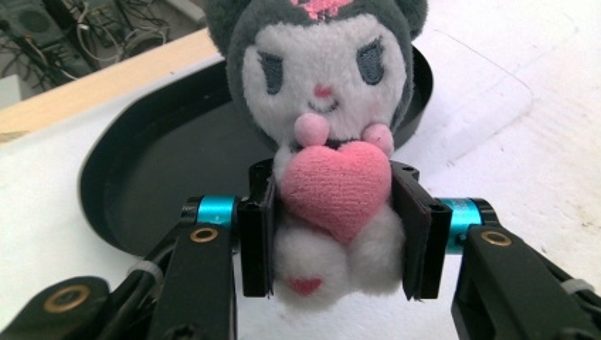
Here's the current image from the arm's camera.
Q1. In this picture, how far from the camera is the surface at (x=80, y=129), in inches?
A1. 11.3

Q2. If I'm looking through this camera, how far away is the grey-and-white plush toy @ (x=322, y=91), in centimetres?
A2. 7.0

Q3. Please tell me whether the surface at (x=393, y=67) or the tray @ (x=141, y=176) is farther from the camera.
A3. tray @ (x=141, y=176)

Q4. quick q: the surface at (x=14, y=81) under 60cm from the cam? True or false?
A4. false

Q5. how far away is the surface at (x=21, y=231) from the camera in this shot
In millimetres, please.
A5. 233

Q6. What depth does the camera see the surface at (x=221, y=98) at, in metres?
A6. 0.293

